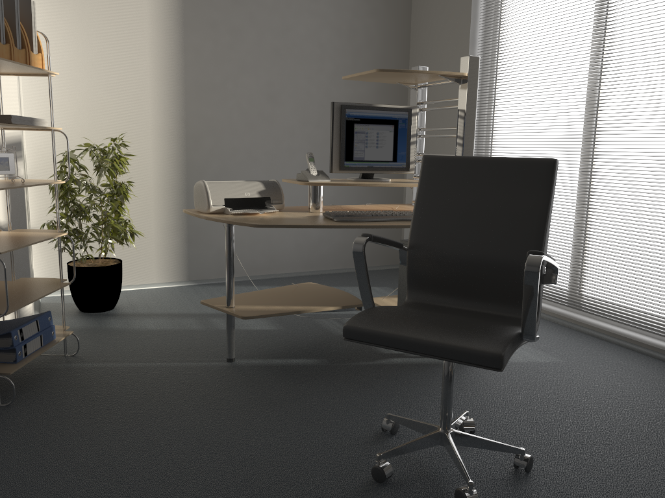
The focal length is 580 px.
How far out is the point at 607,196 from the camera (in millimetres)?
3385

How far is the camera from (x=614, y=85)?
344 cm

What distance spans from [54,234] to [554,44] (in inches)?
128

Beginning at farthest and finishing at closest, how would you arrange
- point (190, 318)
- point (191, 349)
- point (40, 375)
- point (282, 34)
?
point (282, 34)
point (190, 318)
point (191, 349)
point (40, 375)

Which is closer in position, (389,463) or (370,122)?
(389,463)

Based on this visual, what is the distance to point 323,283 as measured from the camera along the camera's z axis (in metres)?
4.60

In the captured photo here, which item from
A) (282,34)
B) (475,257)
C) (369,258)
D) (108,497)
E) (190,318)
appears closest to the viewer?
(108,497)

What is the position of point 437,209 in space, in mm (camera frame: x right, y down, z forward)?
(385, -144, 2112)

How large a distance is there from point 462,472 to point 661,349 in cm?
186

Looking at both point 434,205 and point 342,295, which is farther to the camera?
point 342,295

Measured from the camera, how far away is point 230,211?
9.43 feet

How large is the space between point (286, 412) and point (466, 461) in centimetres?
74

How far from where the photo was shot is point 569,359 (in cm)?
302

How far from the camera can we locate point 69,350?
2.98 m

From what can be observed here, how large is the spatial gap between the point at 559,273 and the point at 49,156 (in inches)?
140

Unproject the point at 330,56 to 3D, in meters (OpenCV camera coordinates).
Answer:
(-0.01, -1.57, 4.68)

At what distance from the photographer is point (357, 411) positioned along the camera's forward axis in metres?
2.36

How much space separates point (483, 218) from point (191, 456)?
51.6 inches

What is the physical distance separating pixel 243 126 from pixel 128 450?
116 inches

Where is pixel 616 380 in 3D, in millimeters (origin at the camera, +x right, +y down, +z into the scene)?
(1361, 630, 2758)

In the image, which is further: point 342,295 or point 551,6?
point 551,6

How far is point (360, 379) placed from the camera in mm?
2692

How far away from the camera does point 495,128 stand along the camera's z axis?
4.18 m
